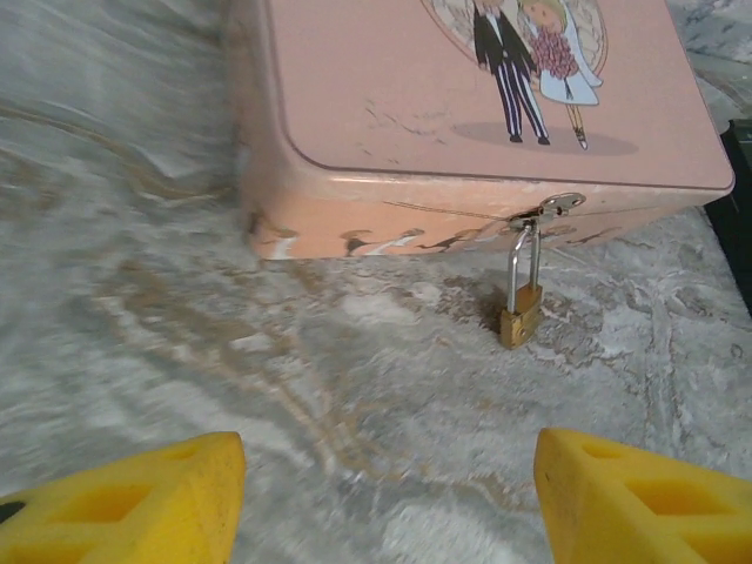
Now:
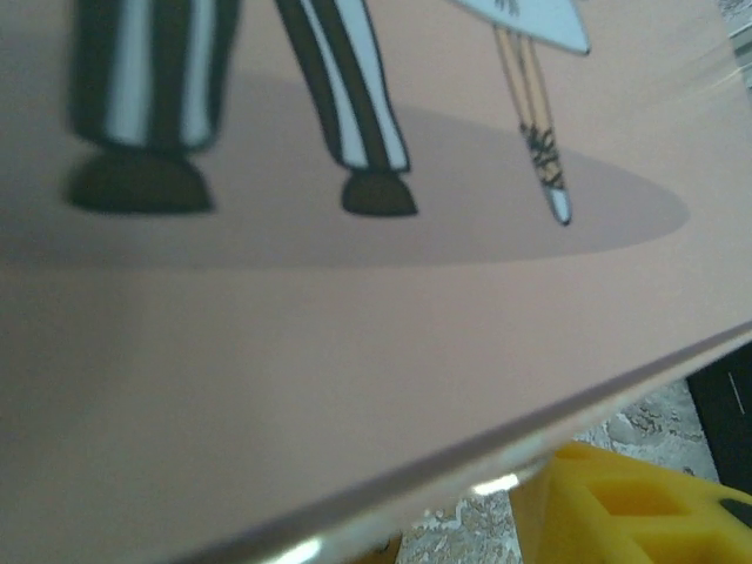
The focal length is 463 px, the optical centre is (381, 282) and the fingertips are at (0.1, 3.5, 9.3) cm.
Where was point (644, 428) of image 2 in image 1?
[696, 311]
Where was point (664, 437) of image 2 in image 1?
[715, 321]
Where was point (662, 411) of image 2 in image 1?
[713, 305]
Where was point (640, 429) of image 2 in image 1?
[693, 311]
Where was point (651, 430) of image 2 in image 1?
[703, 314]
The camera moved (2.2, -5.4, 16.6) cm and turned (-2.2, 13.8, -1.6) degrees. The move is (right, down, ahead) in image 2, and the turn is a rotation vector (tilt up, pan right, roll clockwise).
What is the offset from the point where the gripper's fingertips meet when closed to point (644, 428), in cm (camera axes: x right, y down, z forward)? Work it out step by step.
In image 1: (696, 311)
Lens distortion: small
With the camera's turn undone = (696, 311) rotated by (2.2, -13.8, 1.6) degrees = (553, 297)
Shift in y = 297 - 428 = -131 px
Pixels from centre = 297 - 282 = 15 px
Depth = (focal length · move down - pixels from centre · move ahead) / shift = (463 · (-5.4) - 15 · 16.6) / (-131) = (-2500.2 - 249) / (-131) = -2749.2 / (-131) = 21.0 cm
Right of the camera ≈ 12.1 cm
Down from the camera ≈ 6.7 cm
Offset = (right, down, depth) - fingertips = (12.1, 6.7, 21.0) - (0.1, 3.5, 9.3) = (12.0, 3.2, 11.7) cm
Between the fingers? no
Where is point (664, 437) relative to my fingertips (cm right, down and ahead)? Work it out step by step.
In image 1: (715, 321)
Lens distortion: small
With the camera's turn undone = (715, 321) rotated by (2.2, -13.8, 1.6) degrees = (567, 306)
Shift in y = 306 - 437 = -131 px
Pixels from centre = 306 - 282 = 24 px
Depth = (focal length · move down - pixels from centre · move ahead) / shift = (463 · (-5.4) - 24 · 16.6) / (-131) = (-2500.2 - 398.4) / (-131) = -2898.6 / (-131) = 22.1 cm
Right of the camera ≈ 13.7 cm
Down from the camera ≈ 7.5 cm
Offset = (right, down, depth) - fingertips = (13.7, 7.5, 22.1) - (0.1, 3.5, 9.3) = (13.6, 4.0, 12.8) cm
Between the fingers? no
